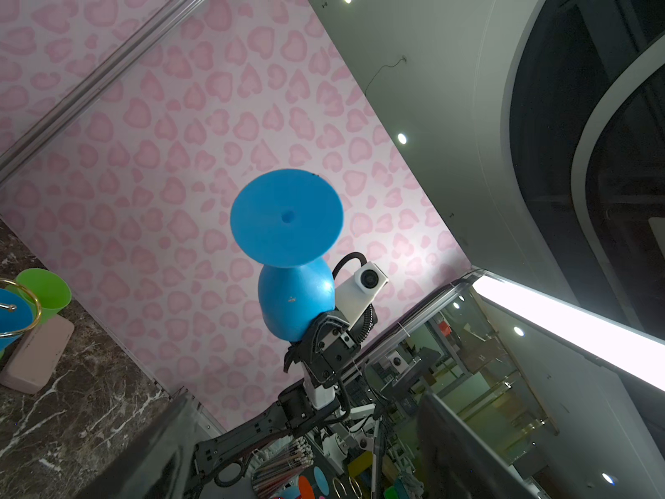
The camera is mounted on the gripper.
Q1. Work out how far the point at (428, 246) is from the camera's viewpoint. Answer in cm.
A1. Looks like 89.1 centimetres.

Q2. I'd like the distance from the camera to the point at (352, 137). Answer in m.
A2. 0.805 metres from the camera.

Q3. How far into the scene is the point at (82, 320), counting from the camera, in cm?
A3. Close to 64.2 centimetres.

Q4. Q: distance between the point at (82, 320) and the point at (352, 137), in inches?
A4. Approximately 33.3 inches.

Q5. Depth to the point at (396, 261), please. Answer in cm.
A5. The point at (396, 261) sits about 88.4 centimetres away.

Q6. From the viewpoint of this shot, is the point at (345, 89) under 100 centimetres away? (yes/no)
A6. yes

